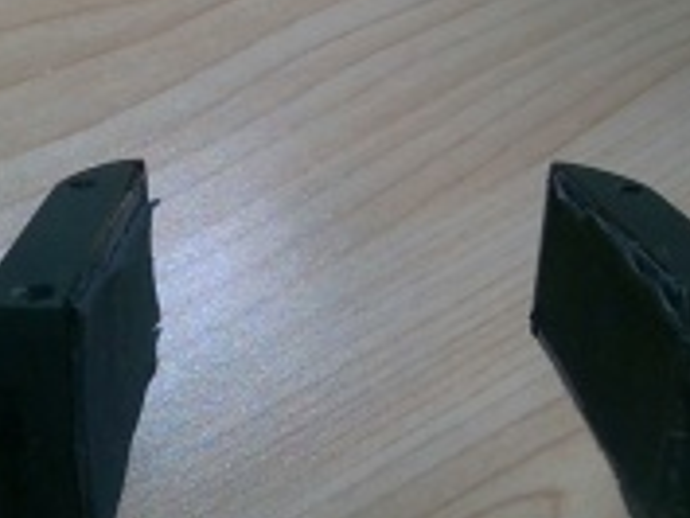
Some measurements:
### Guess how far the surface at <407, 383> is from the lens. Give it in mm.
150mm

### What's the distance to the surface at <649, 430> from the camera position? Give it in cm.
8.6cm

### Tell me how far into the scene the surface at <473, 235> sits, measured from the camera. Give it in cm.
16.9cm

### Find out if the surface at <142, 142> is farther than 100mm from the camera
yes

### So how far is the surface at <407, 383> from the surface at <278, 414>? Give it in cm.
2.4cm

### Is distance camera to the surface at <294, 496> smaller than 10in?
yes

